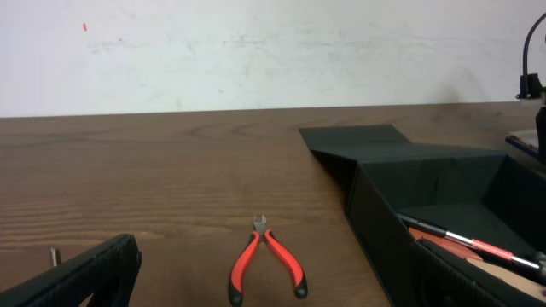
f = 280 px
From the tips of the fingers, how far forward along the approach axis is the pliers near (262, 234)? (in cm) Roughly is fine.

17 centimeters

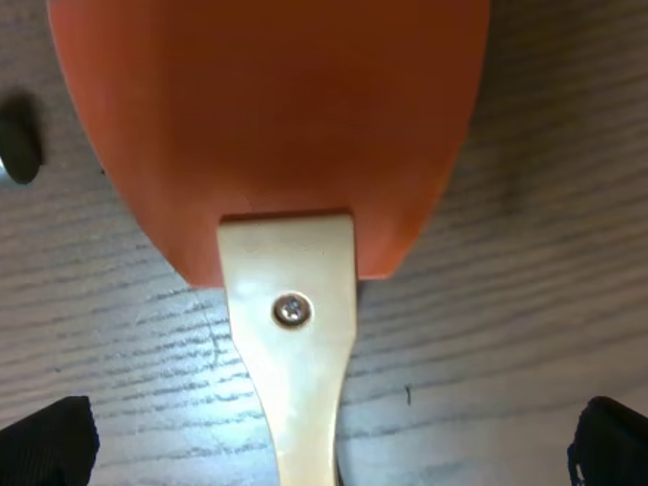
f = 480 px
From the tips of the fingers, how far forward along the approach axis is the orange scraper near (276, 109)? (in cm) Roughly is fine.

4 centimeters

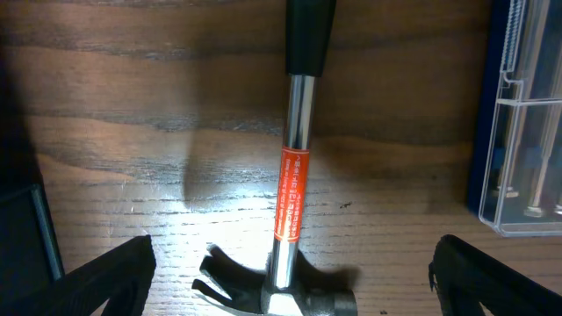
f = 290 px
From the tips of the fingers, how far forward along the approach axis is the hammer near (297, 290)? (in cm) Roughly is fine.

1 centimeter

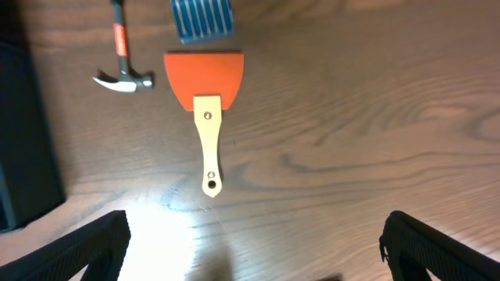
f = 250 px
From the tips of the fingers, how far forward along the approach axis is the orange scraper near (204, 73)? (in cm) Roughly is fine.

25 centimeters

